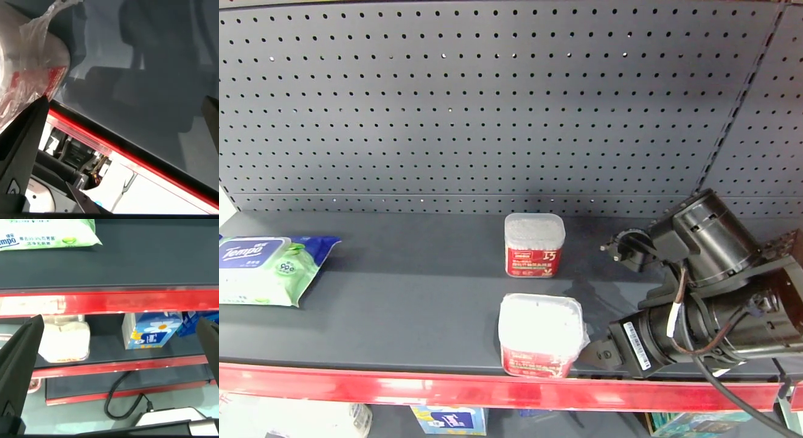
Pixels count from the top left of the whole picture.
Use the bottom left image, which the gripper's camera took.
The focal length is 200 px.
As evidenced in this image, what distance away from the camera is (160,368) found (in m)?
1.05

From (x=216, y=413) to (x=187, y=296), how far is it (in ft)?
3.50

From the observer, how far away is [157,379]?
1.03 meters

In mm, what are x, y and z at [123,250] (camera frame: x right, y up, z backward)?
(25, 138, -354)

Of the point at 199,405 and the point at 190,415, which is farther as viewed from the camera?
the point at 199,405

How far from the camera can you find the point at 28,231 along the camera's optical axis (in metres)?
0.30

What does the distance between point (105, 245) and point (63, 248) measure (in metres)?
0.07

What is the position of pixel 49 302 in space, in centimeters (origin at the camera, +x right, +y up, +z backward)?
(-9.6, 4.1, -31.7)

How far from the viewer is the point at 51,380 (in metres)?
1.01

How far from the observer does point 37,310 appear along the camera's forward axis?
323 millimetres

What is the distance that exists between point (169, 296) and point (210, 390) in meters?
1.05

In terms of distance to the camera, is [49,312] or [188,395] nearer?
[49,312]

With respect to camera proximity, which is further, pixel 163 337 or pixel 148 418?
pixel 148 418

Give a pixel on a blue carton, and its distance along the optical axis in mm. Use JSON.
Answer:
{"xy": [155, 331], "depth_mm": 611}

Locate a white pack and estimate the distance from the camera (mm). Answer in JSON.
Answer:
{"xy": [64, 337], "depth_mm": 579}

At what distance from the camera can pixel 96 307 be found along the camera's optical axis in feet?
1.09

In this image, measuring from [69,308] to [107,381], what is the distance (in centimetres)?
77.2

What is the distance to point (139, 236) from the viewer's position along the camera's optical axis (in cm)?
37.1

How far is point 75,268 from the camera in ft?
1.08
